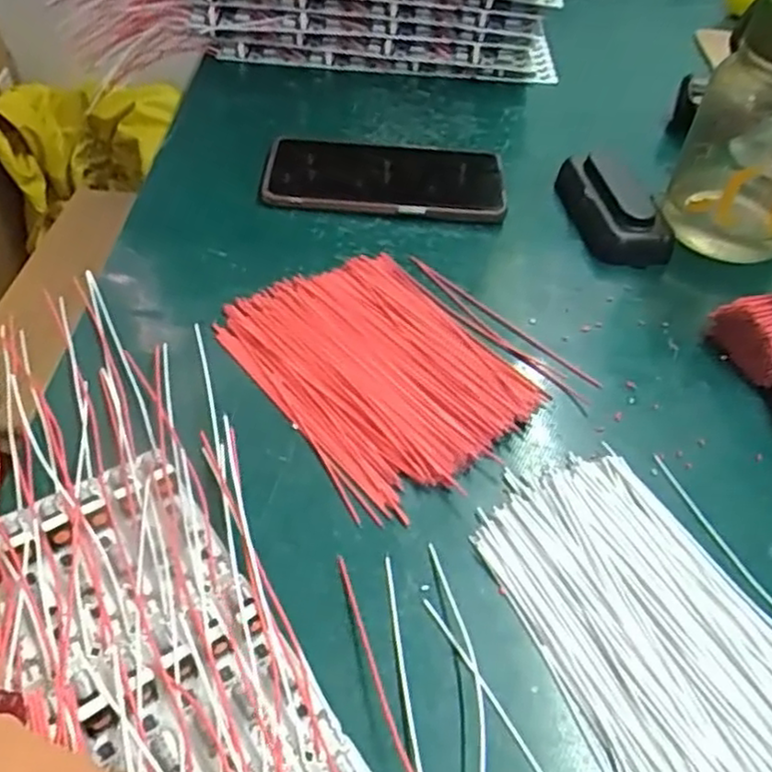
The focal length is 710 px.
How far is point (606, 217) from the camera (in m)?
0.471
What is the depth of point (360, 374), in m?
0.370
